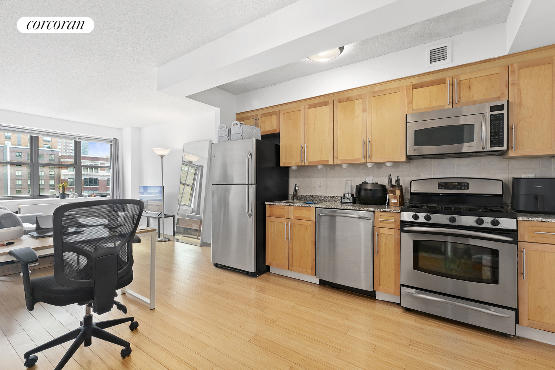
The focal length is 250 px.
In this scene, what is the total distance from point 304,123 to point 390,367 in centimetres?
276

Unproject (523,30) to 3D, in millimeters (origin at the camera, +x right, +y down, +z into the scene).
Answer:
(1927, -1214, 1973)

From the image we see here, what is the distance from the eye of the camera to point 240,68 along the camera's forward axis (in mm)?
2734

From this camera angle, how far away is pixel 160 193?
598 cm

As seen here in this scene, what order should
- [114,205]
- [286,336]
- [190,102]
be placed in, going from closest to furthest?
[114,205] → [286,336] → [190,102]

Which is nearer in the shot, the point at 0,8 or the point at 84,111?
the point at 0,8

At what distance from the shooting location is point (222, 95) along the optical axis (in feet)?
13.4

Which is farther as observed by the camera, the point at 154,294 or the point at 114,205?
the point at 154,294

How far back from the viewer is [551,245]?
6.19 feet

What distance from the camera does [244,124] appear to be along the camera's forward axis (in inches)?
149

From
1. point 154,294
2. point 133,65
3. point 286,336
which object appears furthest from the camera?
point 133,65

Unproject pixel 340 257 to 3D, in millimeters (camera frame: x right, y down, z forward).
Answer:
(707, 811, 2822)

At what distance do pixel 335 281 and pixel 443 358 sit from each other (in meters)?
1.22

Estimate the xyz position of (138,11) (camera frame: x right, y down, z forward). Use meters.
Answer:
(-1.22, -1.52, 2.21)

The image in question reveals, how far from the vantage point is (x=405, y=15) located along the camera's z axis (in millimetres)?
1867

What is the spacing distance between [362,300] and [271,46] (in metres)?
2.69

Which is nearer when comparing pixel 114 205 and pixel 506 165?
pixel 114 205

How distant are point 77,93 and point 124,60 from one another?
1.74 m

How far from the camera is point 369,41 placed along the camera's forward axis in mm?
2672

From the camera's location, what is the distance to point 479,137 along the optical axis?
7.85 feet

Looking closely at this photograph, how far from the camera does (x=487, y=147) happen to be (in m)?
2.36

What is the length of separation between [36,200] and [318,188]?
5999 millimetres

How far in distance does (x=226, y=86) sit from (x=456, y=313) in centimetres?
395
